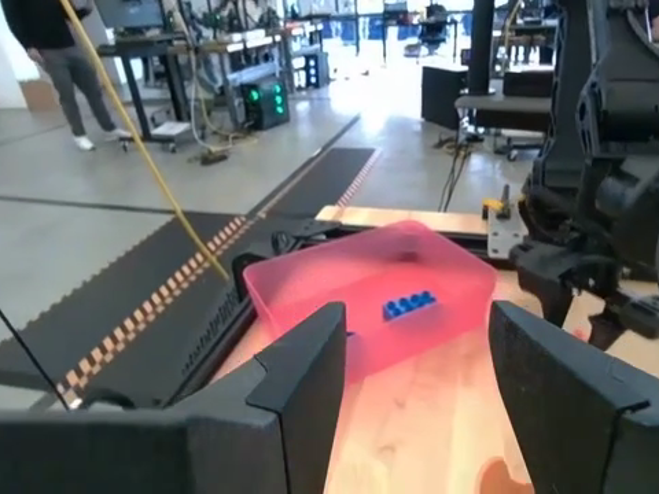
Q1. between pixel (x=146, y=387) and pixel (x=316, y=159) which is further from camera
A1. pixel (x=316, y=159)

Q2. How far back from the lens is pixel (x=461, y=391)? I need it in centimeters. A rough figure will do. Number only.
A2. 43

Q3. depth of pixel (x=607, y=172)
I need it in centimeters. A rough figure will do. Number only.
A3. 35

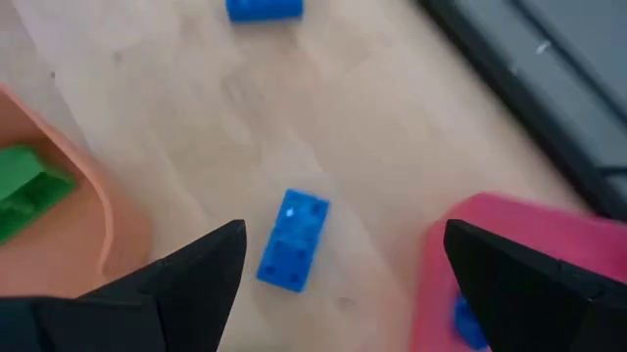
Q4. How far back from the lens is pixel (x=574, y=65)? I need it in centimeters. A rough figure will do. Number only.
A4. 27

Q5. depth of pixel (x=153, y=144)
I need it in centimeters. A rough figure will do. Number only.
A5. 24

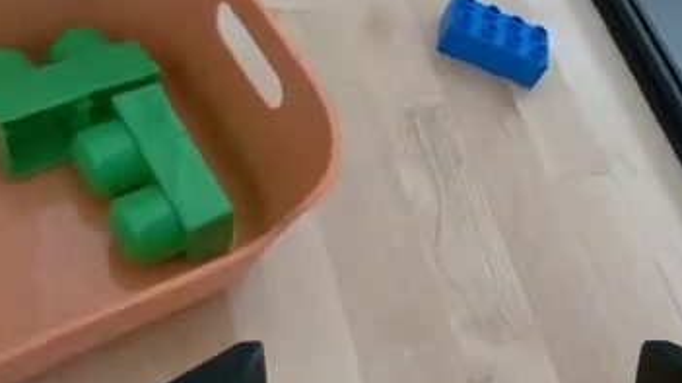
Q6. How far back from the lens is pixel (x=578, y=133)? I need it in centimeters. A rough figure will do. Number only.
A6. 37

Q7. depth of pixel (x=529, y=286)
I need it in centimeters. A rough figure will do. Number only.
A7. 30

